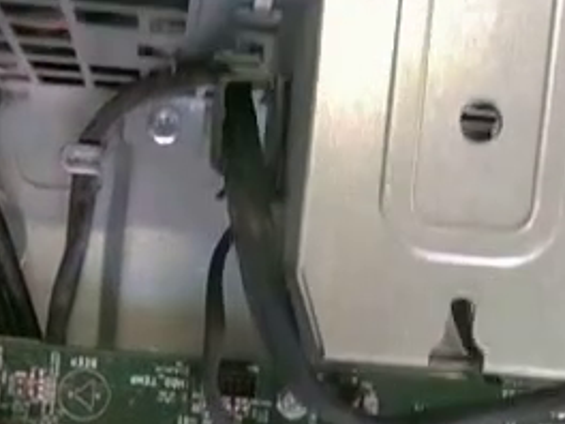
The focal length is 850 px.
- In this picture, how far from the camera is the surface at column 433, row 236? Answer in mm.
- About 128 mm from the camera.
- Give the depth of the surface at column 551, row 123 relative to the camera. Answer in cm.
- It's 13.2 cm away.
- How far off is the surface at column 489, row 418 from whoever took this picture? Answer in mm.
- About 204 mm from the camera.
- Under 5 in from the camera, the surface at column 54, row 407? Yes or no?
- no
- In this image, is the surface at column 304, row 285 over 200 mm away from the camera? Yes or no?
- no
